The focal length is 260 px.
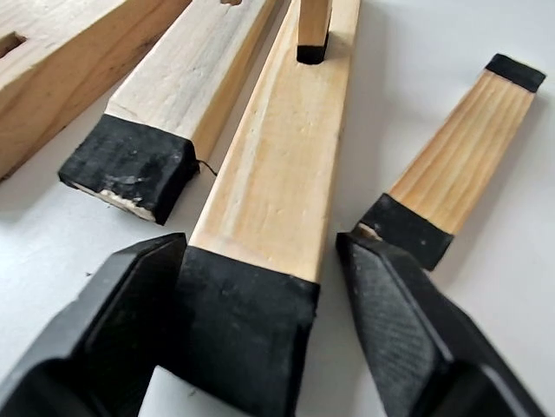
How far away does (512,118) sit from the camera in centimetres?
11.3

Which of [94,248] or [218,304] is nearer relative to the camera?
[218,304]

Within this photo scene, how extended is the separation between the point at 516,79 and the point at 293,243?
5.55 inches

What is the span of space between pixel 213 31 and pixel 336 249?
11.5 centimetres

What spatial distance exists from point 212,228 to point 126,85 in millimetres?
73

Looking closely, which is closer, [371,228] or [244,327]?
[244,327]

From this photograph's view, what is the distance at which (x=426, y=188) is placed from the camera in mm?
99

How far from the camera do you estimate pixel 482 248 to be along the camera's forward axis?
93 mm

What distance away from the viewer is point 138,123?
9.8cm

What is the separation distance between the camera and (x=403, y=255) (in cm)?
6.9

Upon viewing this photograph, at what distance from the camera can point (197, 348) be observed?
6.7 centimetres

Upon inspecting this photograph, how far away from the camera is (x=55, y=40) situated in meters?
0.106

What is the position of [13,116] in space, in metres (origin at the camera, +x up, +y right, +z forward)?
(0.041, -0.098, 0.098)

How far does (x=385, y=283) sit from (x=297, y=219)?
0.101 feet

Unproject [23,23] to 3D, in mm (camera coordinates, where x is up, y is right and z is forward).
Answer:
(89, -110, 112)

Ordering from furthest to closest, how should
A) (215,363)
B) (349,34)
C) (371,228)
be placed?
(349,34) > (371,228) > (215,363)

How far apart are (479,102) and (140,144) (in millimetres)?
145

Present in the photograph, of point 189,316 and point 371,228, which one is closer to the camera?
point 189,316

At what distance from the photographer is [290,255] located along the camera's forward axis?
7.6cm

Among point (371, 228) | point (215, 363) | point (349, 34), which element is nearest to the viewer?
point (215, 363)

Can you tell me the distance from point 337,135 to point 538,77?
0.377 feet

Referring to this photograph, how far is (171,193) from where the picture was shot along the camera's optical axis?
92 millimetres

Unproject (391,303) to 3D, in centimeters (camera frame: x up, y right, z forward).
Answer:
(-1.9, 2.9, 6.3)
